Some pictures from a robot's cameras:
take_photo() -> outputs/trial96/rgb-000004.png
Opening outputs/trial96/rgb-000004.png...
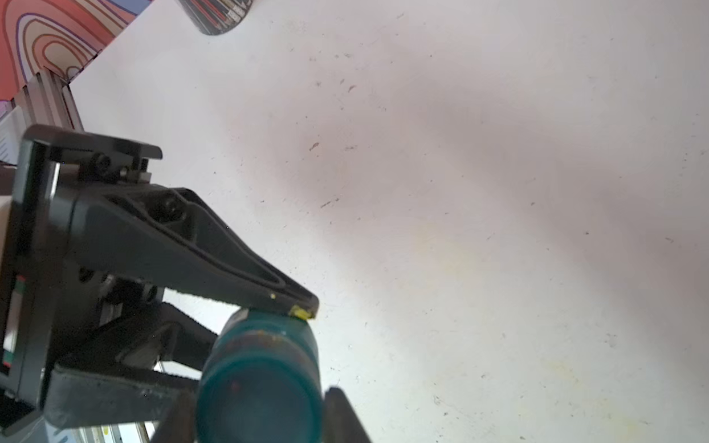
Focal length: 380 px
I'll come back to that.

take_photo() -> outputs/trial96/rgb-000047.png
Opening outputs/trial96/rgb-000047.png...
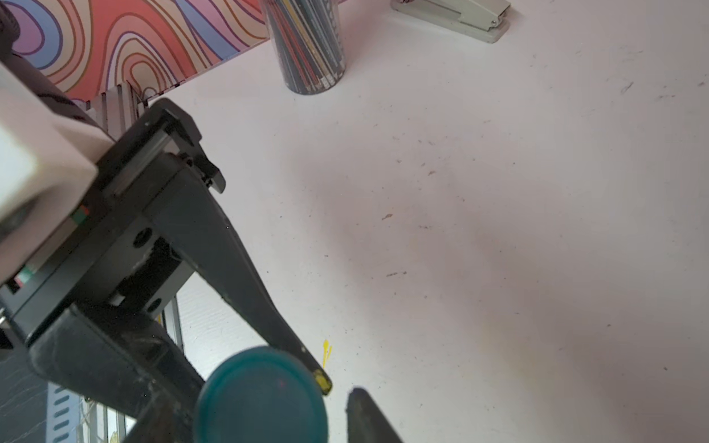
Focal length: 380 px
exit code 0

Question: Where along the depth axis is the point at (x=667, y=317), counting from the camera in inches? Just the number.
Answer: 13.6

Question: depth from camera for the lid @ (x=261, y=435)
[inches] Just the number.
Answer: 3.7

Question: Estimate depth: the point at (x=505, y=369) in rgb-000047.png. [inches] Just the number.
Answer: 13.3

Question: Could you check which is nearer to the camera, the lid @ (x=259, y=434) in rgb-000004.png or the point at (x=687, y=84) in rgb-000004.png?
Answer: lid @ (x=259, y=434) in rgb-000004.png

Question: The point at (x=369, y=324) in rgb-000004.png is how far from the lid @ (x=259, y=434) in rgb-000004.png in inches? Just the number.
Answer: 9.2

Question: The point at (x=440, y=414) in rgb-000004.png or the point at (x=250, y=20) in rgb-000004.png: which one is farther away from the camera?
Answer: point at (x=250, y=20) in rgb-000004.png

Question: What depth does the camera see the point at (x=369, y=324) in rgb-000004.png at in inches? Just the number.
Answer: 12.8

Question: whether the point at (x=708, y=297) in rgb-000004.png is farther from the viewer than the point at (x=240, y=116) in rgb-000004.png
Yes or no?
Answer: No

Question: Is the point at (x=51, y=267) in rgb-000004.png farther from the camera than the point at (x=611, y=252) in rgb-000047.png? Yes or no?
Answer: No

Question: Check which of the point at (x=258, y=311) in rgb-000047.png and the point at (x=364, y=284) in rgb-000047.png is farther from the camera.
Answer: point at (x=364, y=284) in rgb-000047.png

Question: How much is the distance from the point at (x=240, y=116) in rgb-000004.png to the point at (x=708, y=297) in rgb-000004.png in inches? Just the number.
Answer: 14.7

